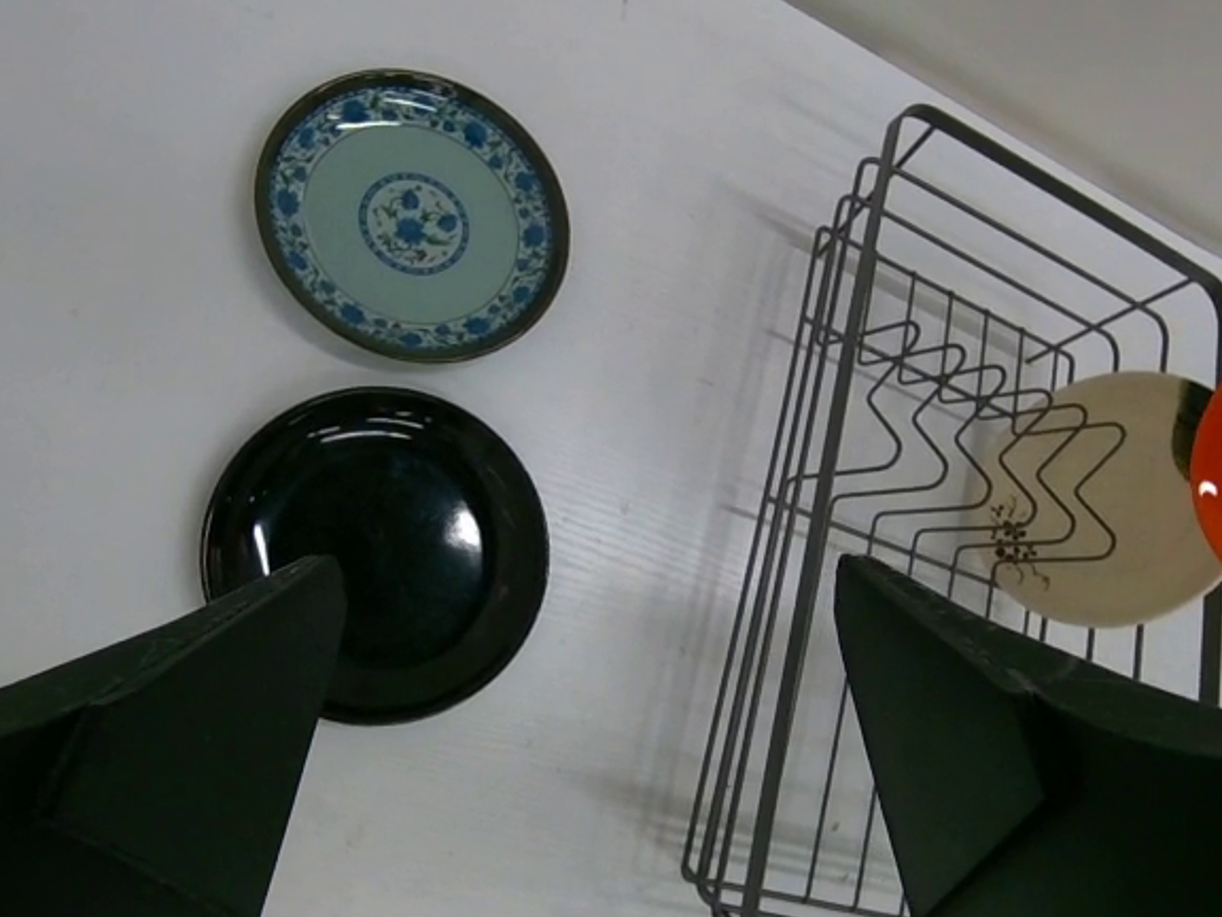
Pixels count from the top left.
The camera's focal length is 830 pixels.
1. Judging by the image, how wide do you think the teal plate near (x=412, y=221) is?
Options: 22.9 centimeters | 15.0 centimeters
15.0 centimeters
2. How far away does the teal plate near (x=412, y=221) sit from the point where this was shot?
Options: 41.0 centimeters | 27.9 centimeters
41.0 centimeters
3. From this vantage point, how far off is the rack near (x=974, y=285)?
Options: 55.4 centimeters | 89.8 centimeters | 145.5 centimeters | 34.2 centimeters
55.4 centimeters
